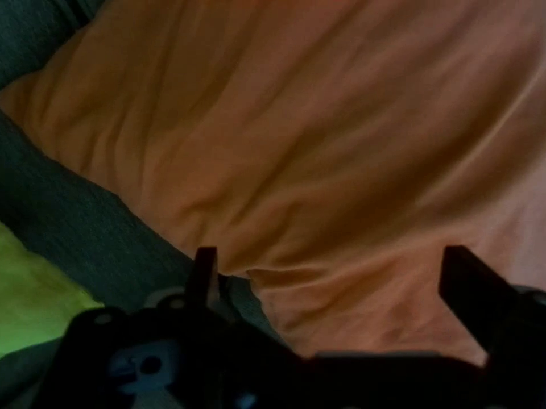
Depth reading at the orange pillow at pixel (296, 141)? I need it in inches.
10.2 in

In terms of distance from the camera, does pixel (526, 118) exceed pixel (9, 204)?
nope

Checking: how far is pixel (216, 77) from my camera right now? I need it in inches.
9.8 in

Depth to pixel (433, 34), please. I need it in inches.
9.9 in

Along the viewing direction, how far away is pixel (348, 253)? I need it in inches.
11.0 in

